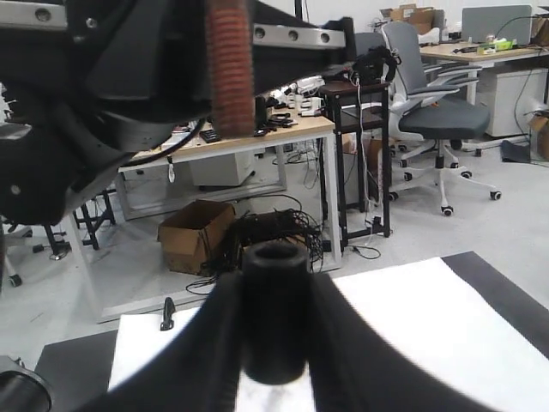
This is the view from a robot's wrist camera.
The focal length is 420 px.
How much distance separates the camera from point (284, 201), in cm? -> I'd estimate 291.6 centimetres.
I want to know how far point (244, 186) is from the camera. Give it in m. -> I'd say 3.229 metres.
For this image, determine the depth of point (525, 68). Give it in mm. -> The depth is 3267 millimetres.
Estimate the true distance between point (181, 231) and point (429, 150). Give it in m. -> Estimated: 1.827 metres.
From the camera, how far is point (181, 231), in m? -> That's 2.134 metres.
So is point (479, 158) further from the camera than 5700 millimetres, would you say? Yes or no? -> no
